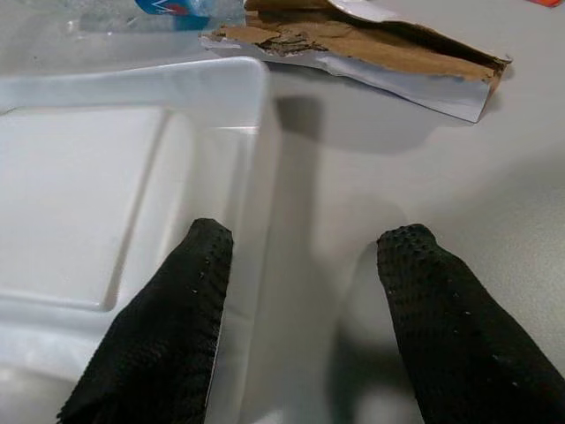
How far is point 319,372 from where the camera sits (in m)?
0.091

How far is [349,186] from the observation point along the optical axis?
4.50 inches

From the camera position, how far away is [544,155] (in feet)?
0.332

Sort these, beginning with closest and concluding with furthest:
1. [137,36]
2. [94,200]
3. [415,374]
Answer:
[415,374] → [94,200] → [137,36]

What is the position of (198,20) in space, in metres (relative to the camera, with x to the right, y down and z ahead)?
(-0.042, -0.093, 0.175)

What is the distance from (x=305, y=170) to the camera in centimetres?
12.0

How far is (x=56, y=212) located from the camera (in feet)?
0.348

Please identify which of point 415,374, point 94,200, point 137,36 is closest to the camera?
point 415,374

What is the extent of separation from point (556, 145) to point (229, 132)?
10.7 cm

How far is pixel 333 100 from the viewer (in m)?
0.129

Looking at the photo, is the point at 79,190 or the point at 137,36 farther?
the point at 137,36

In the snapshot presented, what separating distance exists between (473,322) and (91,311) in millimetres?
88

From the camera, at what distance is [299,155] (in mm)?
123

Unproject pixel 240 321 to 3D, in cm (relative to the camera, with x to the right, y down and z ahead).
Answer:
(-1.2, 3.3, 10.2)

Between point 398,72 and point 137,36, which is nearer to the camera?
point 398,72

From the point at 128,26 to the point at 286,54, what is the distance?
0.125 m

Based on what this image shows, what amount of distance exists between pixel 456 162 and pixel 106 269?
0.105 meters

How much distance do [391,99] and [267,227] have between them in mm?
62

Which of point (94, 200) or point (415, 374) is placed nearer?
point (415, 374)

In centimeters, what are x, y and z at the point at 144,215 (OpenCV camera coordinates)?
(-4.0, 0.3, 10.1)

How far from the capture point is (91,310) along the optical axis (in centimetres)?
9.0

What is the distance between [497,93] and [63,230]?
0.456 feet

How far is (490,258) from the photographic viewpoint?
92 mm
